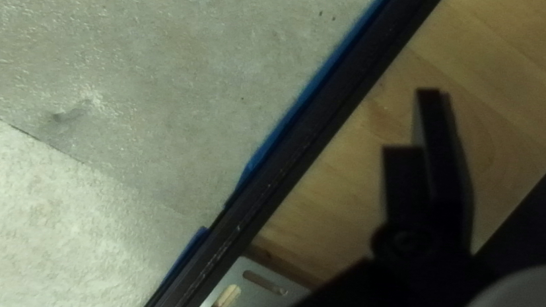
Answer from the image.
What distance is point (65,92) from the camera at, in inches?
14.6 in.

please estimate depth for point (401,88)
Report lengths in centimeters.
Maybe 38.9 cm.

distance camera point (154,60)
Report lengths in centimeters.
Looks like 36.6 cm.

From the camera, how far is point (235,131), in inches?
About 15.3 in from the camera.

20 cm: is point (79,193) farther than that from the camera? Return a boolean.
True

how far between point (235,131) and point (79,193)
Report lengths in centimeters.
8.9 cm or so.

